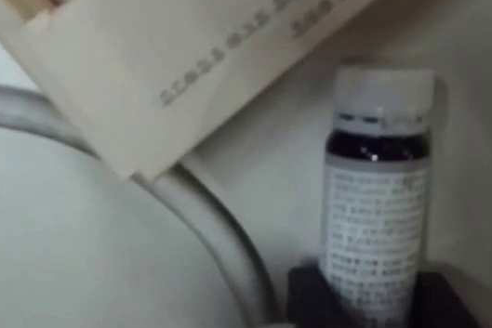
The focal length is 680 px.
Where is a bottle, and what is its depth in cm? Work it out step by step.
Location: (378, 144)
Opposite edges: (322, 225), (424, 232)
Size in the image = √((424 - 322)² + (232 - 225)²) = 102 px
Actual size ≈ 2.3 cm
Distance = focal length · actual size / size in the image = 680 · 2.3 / 102 = 15.3 cm
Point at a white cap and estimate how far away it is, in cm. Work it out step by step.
Location: (381, 95)
Opposite edges: (335, 98), (432, 104)
Size in the image = √((432 - 335)² + (104 - 98)²) = 97 px
Actual size ≈ 2.1 cm
Distance = focal length · actual size / size in the image = 680 · 2.1 / 97 = 14.7 cm
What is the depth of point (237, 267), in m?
0.172
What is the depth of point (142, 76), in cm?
13.0
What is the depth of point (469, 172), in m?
0.173
